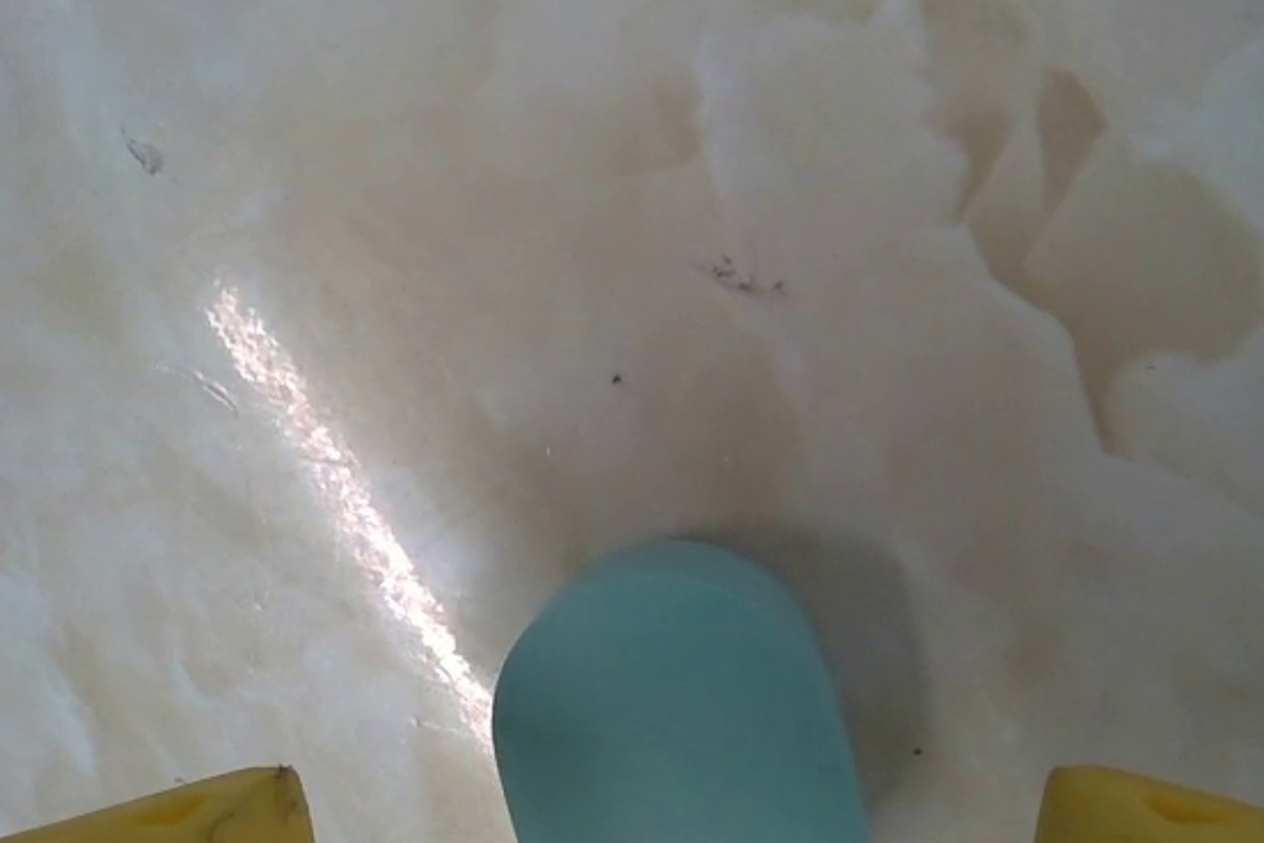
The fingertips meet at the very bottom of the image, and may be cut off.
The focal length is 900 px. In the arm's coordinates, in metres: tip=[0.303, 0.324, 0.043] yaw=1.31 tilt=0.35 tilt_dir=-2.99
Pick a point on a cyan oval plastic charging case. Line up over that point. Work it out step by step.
Cyan oval plastic charging case: pixel (676, 766)
Where the gripper would land: (683, 784)
Offset right in the picture: about -0.001 m
Offset up in the picture: about 0.002 m
Picture right, in the arm's axes = (cos(yaw), sin(yaw)) = (cos(1.31), sin(1.31)) = (0.258, 0.966)
Picture up, in the arm's axes = (-sin(yaw), cos(yaw)) = (-0.966, 0.258)
Move = offset right * picture right + offset up * picture up = -0.001 * (0.258, 0.966) + 0.002 * (-0.966, 0.258) = (-0.002, 0.000) m
New position = tip + move = (0.303, 0.324) + (-0.002, 0.000) = (0.301, 0.324) m
Distance to move = sqrt((-0.002)^2 + 0.000^2) = 0.002 m
Lined up before moving (within 0.02 m)? 0.002 < 0.02, so yes
